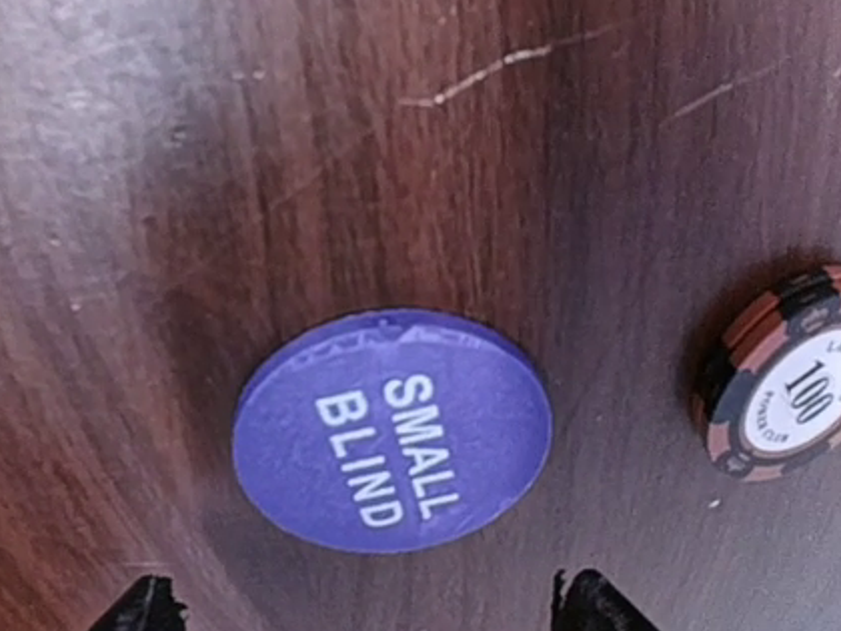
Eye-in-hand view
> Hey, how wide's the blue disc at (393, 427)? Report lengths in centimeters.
About 4.6 cm.
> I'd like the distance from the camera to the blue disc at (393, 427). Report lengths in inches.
I'd say 3.7 in.
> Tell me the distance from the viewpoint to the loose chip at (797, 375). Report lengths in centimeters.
Close to 9.0 cm.
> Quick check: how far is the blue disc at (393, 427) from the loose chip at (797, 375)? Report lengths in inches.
Just about 2.5 in.
